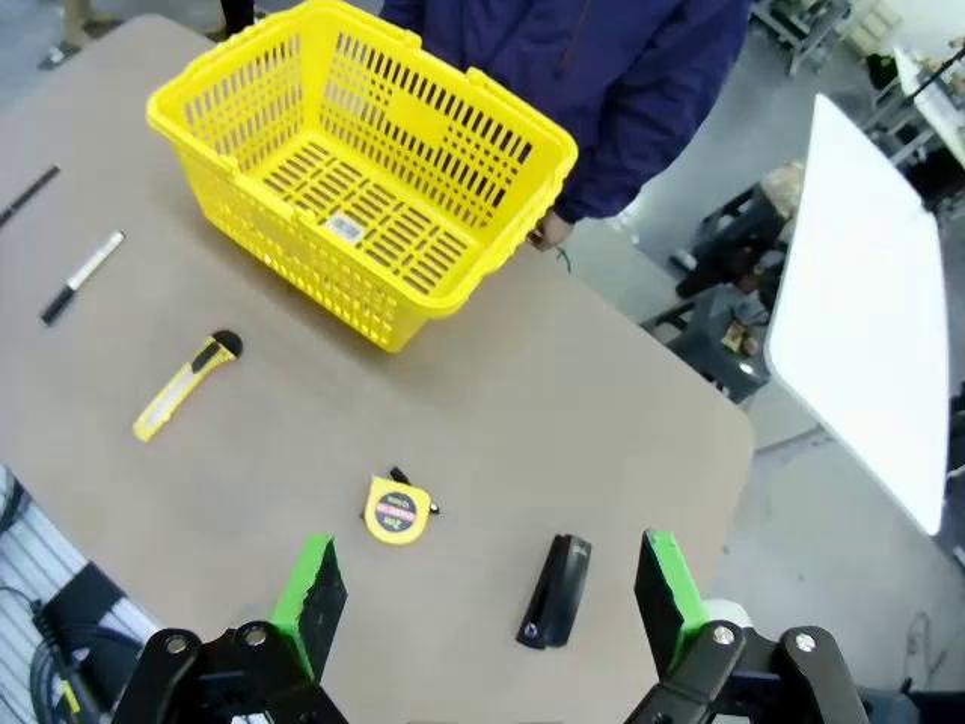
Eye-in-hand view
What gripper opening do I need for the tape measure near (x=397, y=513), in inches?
2.5 inches or so.
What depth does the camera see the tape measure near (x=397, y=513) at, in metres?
Maybe 0.498 metres.
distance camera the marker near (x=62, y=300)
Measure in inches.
18.6 inches.
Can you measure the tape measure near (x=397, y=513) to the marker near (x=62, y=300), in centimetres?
The distance is about 43.5 centimetres.
